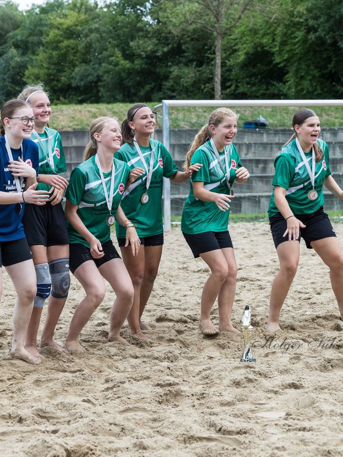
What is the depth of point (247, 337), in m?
4.09
